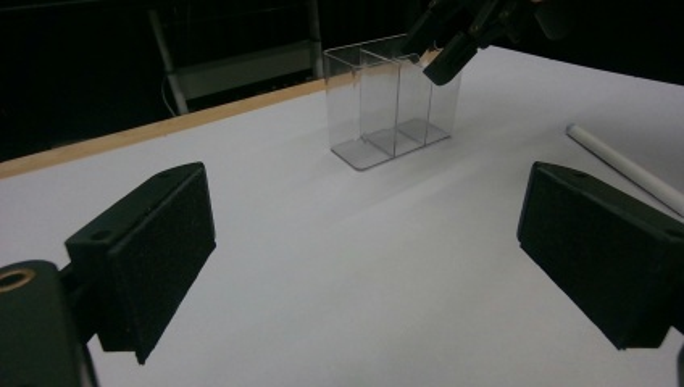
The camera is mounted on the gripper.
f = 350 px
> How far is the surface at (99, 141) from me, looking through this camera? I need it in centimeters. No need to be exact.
47 centimeters
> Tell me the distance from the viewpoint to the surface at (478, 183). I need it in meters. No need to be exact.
0.32 meters
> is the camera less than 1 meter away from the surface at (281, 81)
No
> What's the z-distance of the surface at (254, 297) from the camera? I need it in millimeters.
232 millimeters
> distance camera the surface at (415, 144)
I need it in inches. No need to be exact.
15 inches
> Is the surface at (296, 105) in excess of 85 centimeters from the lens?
No
